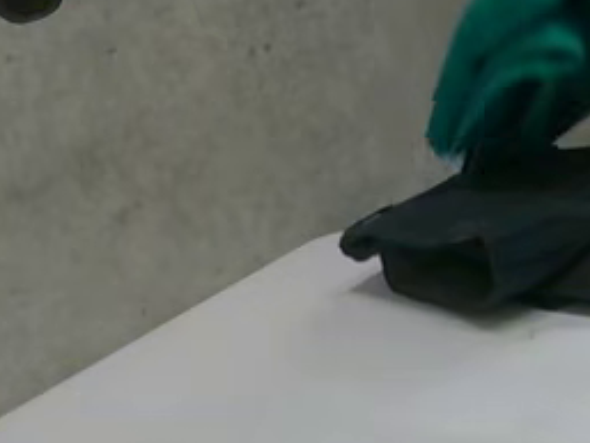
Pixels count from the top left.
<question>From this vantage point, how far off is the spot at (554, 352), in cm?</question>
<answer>~52.7 cm</answer>
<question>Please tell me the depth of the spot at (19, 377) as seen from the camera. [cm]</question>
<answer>~74.2 cm</answer>
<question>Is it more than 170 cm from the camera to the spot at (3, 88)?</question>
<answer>No</answer>
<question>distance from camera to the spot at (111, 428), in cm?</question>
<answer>~62.6 cm</answer>
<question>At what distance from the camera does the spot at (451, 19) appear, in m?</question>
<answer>~1.190 m</answer>
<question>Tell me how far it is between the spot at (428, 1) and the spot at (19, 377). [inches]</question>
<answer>~27.6 in</answer>
